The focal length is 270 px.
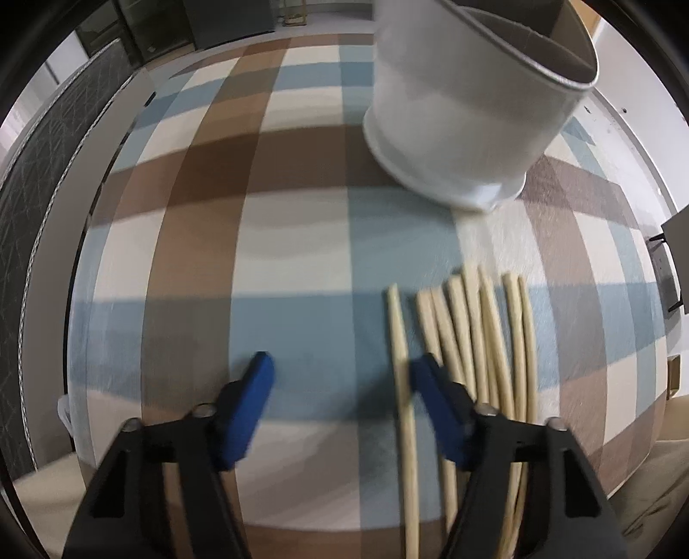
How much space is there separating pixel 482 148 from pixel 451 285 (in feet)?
0.230

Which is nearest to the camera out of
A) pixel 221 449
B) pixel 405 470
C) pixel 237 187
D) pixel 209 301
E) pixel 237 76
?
pixel 221 449

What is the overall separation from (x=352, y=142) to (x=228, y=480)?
21.7 centimetres

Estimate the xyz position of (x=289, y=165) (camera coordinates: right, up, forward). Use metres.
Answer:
(-0.035, 0.082, 0.154)

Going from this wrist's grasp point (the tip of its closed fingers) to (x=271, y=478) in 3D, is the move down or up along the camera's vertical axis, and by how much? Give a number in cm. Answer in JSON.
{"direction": "down", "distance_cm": 5.6}

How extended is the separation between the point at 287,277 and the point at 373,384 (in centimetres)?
6.7

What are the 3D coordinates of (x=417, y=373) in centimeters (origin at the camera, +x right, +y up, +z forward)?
(3.3, -3.6, 11.2)

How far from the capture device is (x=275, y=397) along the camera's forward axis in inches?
4.57

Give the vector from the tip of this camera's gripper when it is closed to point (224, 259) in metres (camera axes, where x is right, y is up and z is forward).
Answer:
(-0.065, 0.054, 0.005)

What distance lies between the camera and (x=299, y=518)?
98 millimetres

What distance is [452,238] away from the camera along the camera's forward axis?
13.9cm

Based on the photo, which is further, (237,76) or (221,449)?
(237,76)

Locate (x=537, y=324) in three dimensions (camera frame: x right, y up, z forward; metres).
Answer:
(0.114, -0.019, 0.125)

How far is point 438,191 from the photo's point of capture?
128 millimetres

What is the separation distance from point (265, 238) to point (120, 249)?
11.7 centimetres

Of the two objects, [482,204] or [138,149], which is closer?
[482,204]

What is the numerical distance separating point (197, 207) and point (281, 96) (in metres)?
0.127

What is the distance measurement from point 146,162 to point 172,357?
0.174m

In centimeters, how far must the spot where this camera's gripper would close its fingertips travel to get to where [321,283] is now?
4.1

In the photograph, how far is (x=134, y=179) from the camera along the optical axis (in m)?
0.157

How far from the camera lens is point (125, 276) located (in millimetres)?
133

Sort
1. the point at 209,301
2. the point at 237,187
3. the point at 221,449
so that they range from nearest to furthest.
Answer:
the point at 221,449
the point at 209,301
the point at 237,187

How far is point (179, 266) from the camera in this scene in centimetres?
13.4

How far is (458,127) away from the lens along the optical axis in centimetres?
8.7

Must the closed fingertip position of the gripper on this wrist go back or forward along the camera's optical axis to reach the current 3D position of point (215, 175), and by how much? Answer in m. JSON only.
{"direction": "forward", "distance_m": 0.022}

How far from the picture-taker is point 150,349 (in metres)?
0.121

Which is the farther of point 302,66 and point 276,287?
point 302,66
